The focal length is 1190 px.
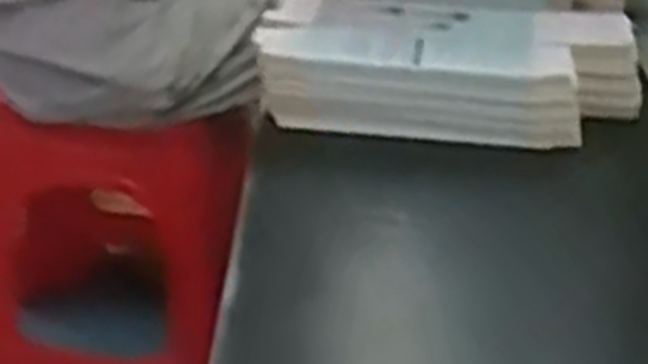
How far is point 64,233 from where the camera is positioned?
5.734ft

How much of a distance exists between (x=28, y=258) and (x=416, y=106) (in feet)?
3.50

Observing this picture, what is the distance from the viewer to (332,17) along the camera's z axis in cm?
86.6

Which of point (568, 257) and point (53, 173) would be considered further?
point (53, 173)

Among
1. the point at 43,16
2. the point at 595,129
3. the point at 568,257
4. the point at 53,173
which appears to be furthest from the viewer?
the point at 53,173

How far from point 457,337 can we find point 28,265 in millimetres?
1109

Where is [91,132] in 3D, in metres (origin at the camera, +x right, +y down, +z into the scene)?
(-0.260, -0.054, 1.371)

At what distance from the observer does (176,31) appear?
1345mm

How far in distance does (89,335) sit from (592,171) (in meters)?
1.12

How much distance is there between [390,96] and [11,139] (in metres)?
0.72

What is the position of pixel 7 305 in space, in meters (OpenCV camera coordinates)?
(-0.406, 0.160, 1.561)

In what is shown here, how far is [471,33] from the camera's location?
0.87m

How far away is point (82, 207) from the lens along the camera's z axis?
5.670 ft

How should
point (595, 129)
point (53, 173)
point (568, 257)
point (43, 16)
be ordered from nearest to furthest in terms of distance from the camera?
point (568, 257) < point (595, 129) < point (43, 16) < point (53, 173)

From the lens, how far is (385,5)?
0.89 metres

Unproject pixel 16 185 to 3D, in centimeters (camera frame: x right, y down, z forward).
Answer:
(-37.1, 0.6, 148.0)

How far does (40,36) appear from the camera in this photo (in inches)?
50.51

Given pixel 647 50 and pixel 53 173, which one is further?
pixel 53 173

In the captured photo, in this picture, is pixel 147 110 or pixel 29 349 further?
pixel 29 349

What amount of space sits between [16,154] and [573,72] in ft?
2.63

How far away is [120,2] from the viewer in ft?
4.30

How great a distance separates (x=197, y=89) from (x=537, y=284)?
2.254ft

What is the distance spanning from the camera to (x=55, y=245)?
175.3 centimetres
